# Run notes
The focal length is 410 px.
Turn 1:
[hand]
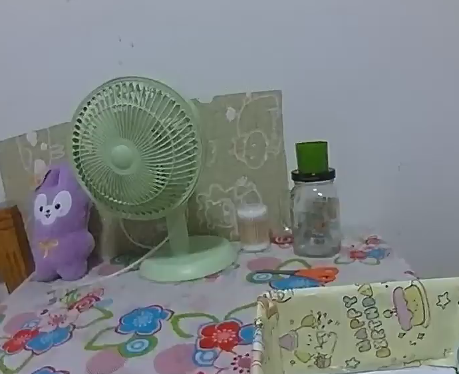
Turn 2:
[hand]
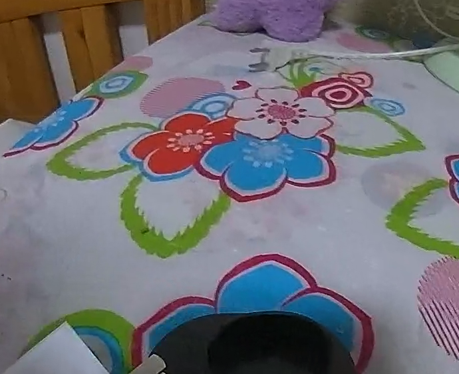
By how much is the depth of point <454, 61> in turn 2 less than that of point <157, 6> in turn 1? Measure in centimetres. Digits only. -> 41.0
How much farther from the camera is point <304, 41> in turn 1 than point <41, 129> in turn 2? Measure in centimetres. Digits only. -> 45.4
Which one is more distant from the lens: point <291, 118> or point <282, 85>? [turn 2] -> point <282, 85>
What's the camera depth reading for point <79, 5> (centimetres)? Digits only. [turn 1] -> 73.4
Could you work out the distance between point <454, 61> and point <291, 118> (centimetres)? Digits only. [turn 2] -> 18.7
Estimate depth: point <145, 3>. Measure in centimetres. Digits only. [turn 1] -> 73.4
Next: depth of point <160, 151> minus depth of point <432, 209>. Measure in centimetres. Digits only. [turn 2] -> 4.9
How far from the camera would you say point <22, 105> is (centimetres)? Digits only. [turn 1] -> 77.4
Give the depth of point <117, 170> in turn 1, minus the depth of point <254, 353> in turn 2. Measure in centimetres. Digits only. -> 45.5
